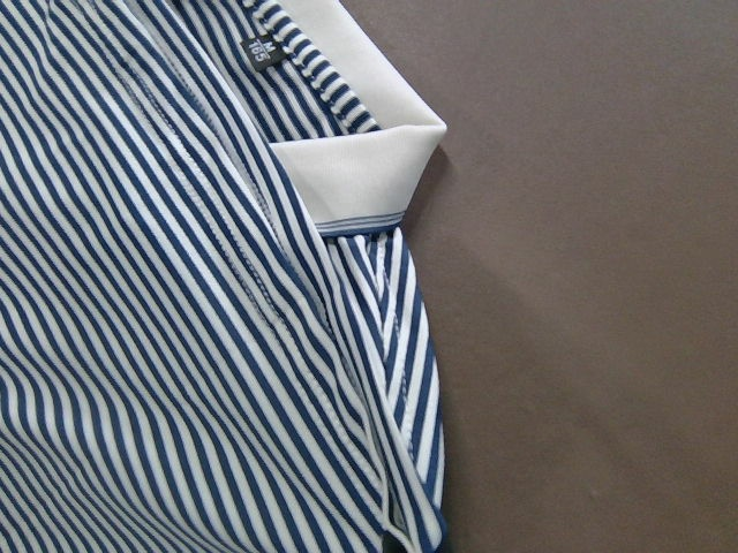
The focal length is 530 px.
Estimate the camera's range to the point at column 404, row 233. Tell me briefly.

Depth: 209 mm.

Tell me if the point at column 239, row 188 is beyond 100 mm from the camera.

Yes

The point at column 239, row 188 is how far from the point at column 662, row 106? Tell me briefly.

Looks like 164 mm.

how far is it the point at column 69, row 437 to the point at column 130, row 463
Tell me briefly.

Best guess: 28 mm.

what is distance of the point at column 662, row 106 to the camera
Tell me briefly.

203 mm or so.

